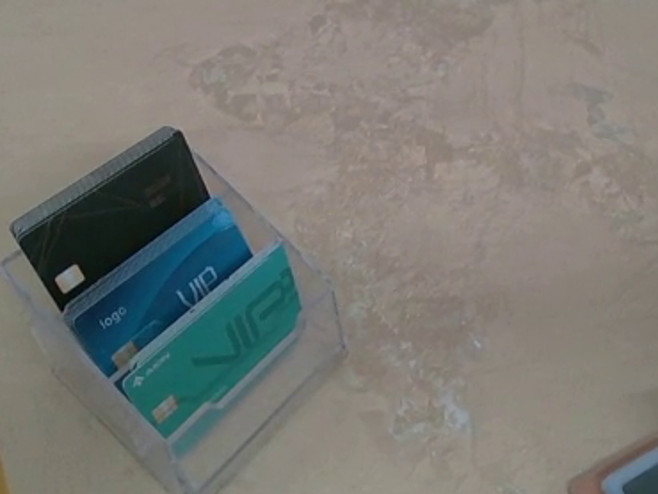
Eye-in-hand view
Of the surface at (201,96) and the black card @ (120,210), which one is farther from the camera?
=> The surface at (201,96)
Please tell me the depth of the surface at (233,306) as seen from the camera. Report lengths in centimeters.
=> 30.6 cm
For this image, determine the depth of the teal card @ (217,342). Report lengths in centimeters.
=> 30.4 cm
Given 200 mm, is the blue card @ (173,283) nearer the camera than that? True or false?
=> False
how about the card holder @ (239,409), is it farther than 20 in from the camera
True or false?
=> False
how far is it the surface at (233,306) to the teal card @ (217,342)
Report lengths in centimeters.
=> 1.7 cm
